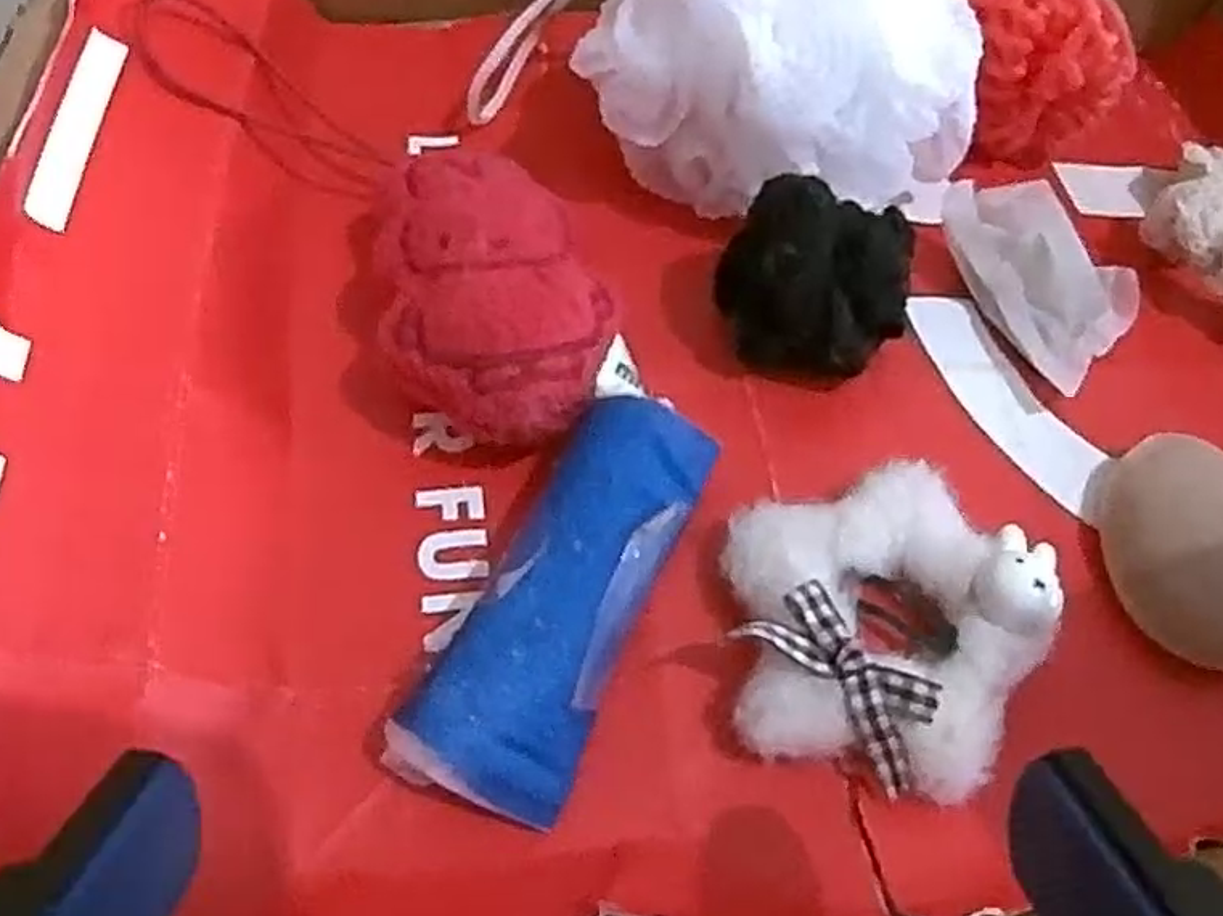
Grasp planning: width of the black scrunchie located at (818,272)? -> 3.8 centimetres
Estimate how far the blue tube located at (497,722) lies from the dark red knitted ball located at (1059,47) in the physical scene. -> roughly 20.7 centimetres
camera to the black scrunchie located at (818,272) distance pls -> That's 18.1 centimetres.
